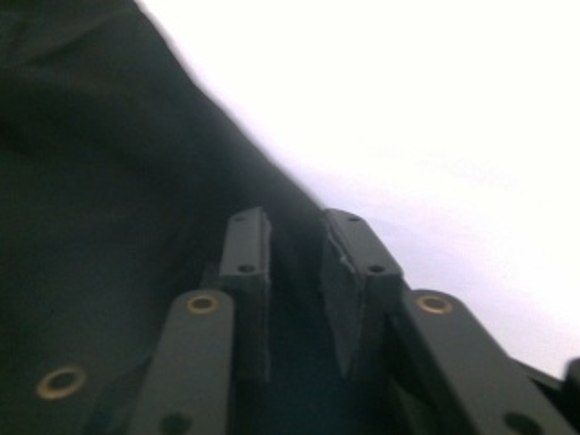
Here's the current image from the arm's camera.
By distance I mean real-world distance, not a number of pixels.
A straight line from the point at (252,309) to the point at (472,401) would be 4 cm long.
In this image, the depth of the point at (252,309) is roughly 8 cm.
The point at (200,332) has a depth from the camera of 6 cm.
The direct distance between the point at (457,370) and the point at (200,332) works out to 4 cm.
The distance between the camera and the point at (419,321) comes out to 7 cm.
